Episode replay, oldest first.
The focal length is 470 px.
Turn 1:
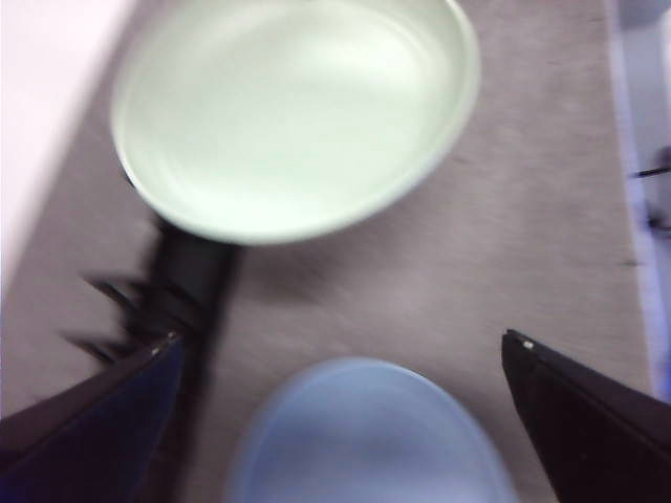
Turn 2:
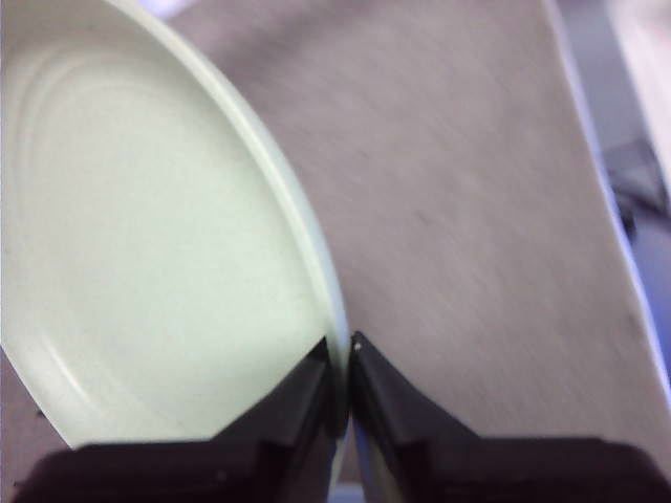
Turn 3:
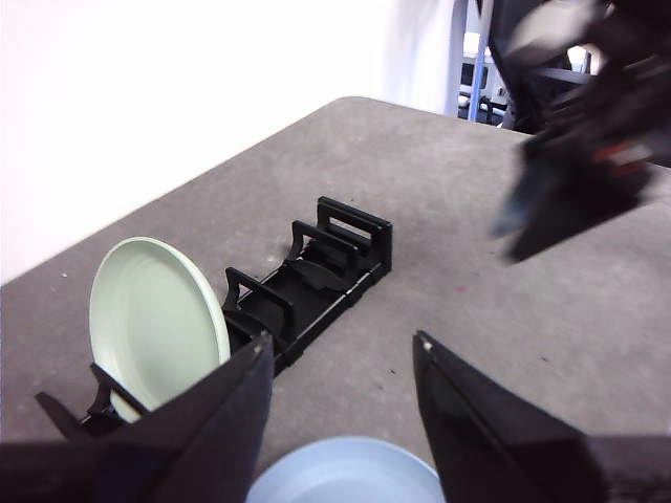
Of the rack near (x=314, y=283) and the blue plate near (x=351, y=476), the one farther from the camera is the rack.
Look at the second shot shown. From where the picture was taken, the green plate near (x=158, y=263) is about one hundred sixty-three millimetres away.
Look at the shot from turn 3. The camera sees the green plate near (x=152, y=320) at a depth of four hundred seventy millimetres.
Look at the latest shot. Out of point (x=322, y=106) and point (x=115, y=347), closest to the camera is point (x=115, y=347).
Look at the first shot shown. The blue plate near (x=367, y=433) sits three hundred fifty millimetres from the camera.
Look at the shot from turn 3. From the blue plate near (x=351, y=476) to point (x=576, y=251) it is four hundred thirty-five millimetres.
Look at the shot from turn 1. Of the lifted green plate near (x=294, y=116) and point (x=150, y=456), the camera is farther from the lifted green plate near (x=294, y=116).
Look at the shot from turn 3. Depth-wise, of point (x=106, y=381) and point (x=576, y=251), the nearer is point (x=106, y=381).
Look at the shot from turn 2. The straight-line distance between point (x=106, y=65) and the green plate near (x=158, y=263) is sixty-three millimetres.
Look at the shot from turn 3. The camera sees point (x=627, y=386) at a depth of four hundred ninety millimetres.
